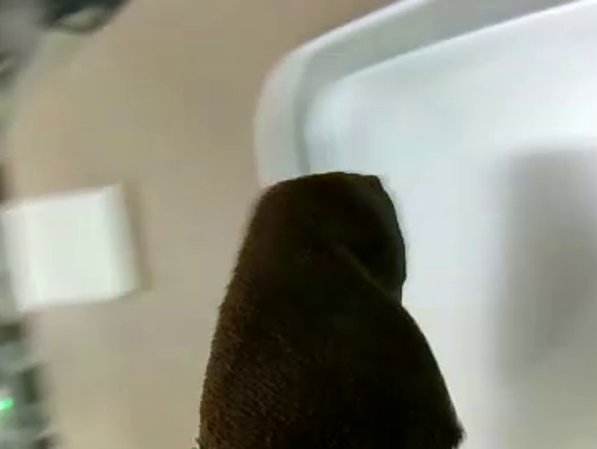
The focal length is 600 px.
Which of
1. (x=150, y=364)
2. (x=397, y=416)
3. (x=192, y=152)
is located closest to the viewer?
(x=397, y=416)

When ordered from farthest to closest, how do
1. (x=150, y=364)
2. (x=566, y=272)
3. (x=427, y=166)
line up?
1. (x=150, y=364)
2. (x=427, y=166)
3. (x=566, y=272)

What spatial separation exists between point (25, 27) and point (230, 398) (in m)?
3.298

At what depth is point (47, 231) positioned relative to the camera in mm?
579

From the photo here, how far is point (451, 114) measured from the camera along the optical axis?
0.904 ft

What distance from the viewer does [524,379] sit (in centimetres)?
25.7

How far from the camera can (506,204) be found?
0.851 feet

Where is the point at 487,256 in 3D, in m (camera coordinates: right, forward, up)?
(0.087, 0.269, -0.013)

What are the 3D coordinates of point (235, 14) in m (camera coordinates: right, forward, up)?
(-0.039, 0.394, 0.143)

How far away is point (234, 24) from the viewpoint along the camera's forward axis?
39.7cm

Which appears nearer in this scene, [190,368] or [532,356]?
[532,356]

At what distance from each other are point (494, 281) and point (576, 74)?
0.099 meters

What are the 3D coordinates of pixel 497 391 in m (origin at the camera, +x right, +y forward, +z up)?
(0.095, 0.269, -0.075)

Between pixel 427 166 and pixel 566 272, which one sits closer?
pixel 566 272

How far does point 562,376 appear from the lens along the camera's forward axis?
24.2 centimetres

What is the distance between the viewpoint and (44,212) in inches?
22.71

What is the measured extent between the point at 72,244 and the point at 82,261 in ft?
0.066

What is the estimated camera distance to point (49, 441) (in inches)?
87.24

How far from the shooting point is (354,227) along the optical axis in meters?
0.143

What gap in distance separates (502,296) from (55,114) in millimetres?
604

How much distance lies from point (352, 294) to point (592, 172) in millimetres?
148

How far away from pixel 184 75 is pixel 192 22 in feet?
0.140

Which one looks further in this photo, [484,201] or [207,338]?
[207,338]
